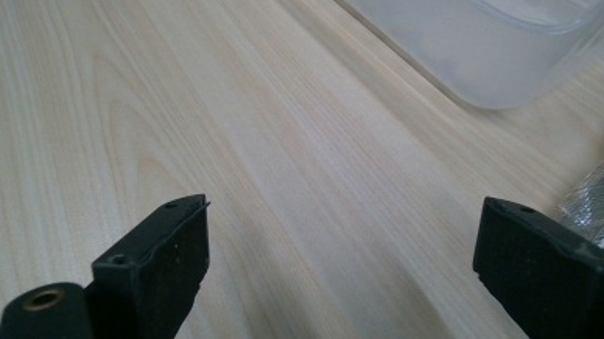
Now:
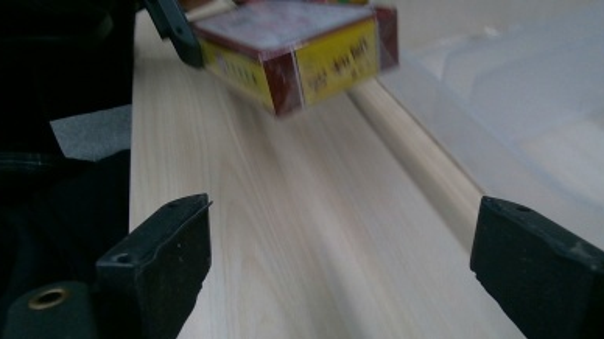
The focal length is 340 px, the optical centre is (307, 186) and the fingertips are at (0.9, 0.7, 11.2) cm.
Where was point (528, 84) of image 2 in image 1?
out of view
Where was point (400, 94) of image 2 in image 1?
out of view
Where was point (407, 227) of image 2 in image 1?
[334, 105]
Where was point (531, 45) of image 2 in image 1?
out of view
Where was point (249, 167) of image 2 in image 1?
[132, 57]
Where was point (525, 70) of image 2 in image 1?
out of view
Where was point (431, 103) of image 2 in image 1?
out of view
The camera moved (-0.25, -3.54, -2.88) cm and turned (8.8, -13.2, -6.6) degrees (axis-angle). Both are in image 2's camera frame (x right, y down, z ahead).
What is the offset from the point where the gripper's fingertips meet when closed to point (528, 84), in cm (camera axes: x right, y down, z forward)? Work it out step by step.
In image 1: out of view, so can't triangulate
Depth by eye ≈ 18.6 cm
Right of the camera = (x − centre x) × depth / focal length = (528 − 307) × 18.6 / 340 = 12.1 cm
Down from the camera = (y − centre y) × depth / focal length = (84 − 186) × 18.6 / 340 = -5.6 cm
From the fingertips = (right, down, depth) − fingertips = (12.1, -5.6, 18.6) − (0.9, 0.7, 11.2) = (11.2, -6.3, 7.4) cm
Is that point where the fingertips would close? no
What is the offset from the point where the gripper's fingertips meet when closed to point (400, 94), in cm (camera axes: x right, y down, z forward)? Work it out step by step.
In image 1: out of view, so can't triangulate
Depth by eye ≈ 25.2 cm
Right of the camera = (x − centre x) × depth / focal length = (400 − 307) × 25.2 / 340 = 6.9 cm
Down from the camera = (y − centre y) × depth / focal length = (94 − 186) × 25.2 / 340 = -6.8 cm
From the fingertips = (right, down, depth) − fingertips = (6.9, -6.8, 25.2) − (0.9, 0.7, 11.2) = (6.0, -7.5, 14.0) cm
Is that point where the fingertips would close? no
